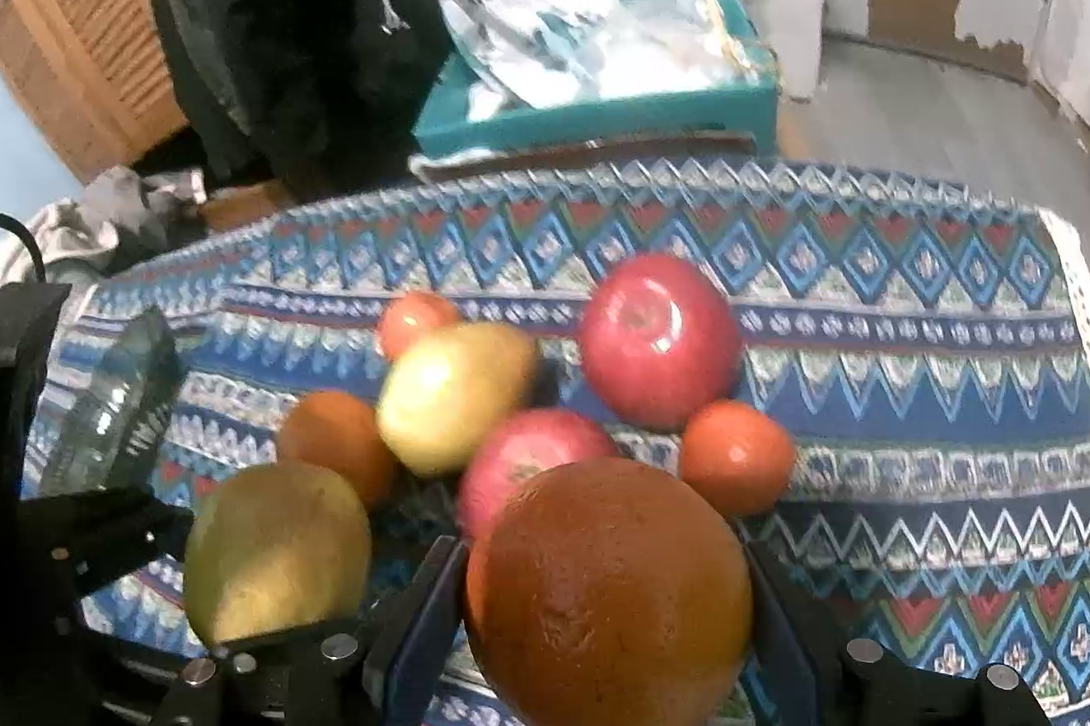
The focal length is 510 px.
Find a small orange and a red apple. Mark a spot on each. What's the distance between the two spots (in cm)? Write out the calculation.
Small orange: at (735, 458), depth ≈ 18.4 cm
Red apple: at (661, 342), depth ≈ 19.4 cm
Gap across the image ≈ 5.1 cm
Depth gap = 19.4 − 18.4 = 1.0 cm
Straight-line distance = √(gap across the image² + depth gap²) = √(5.1² + 1.0²) = 5.2 cm
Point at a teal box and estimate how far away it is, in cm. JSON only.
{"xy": [748, 105], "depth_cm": 37.8}
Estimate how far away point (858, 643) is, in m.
0.07
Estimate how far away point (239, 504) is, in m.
0.13
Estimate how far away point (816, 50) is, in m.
0.77
